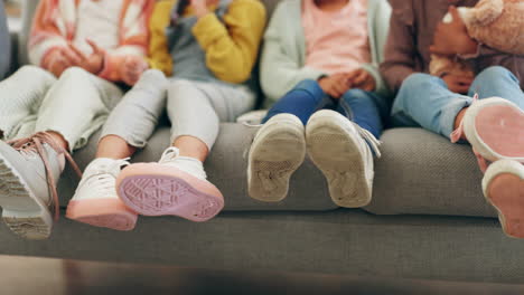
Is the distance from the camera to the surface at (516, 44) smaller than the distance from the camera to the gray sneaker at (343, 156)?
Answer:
no
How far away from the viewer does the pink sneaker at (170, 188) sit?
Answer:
about 4.5 ft
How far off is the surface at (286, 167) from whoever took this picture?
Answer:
about 4.7 ft
